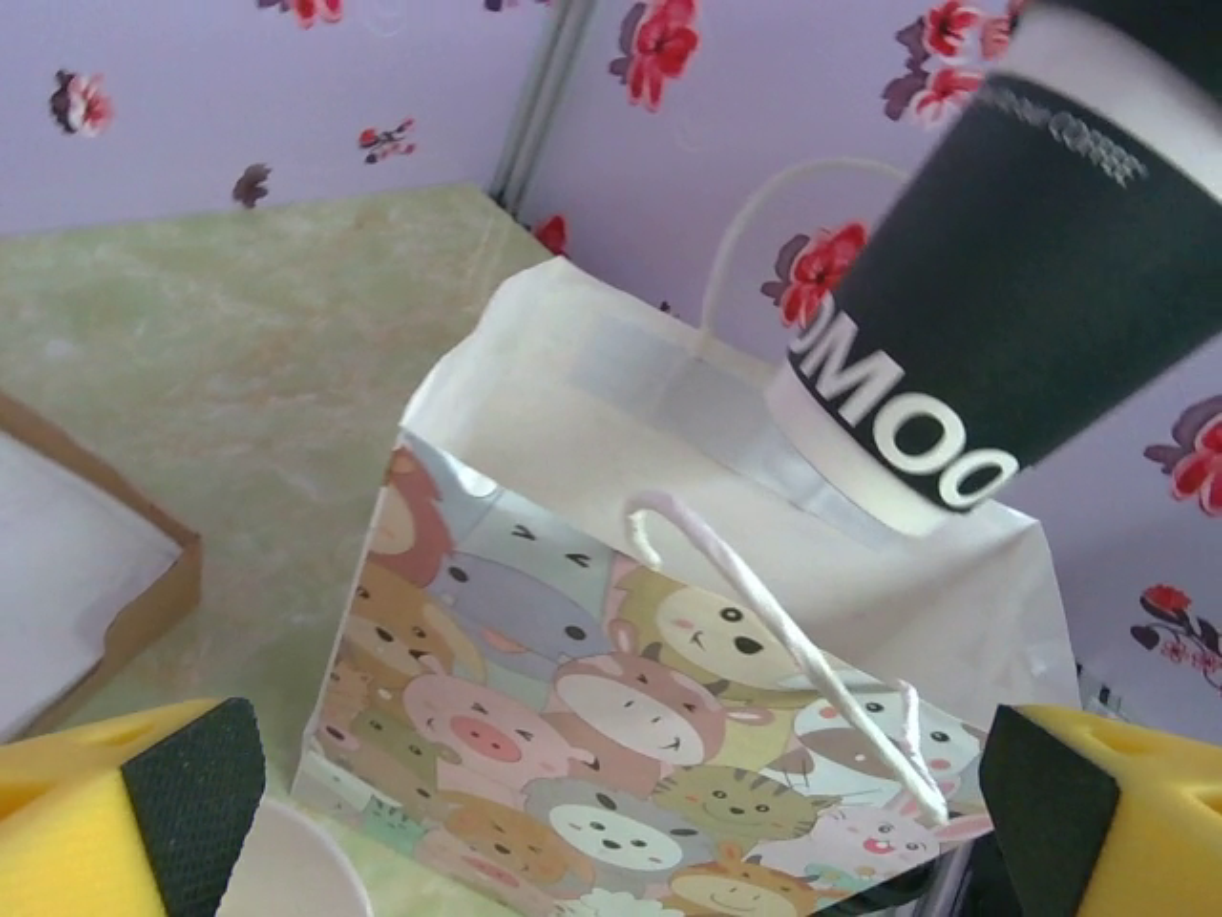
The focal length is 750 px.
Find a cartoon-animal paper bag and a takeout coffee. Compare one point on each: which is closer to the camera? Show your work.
Cartoon-animal paper bag: pixel (631, 705), depth ≈ 22.3 cm
Takeout coffee: pixel (1011, 285), depth ≈ 15.7 cm
Compare the depths: 15.7 < 22.3
Closer: takeout coffee
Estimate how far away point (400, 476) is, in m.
0.20
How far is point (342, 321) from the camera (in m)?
0.60
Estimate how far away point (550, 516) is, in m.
0.19
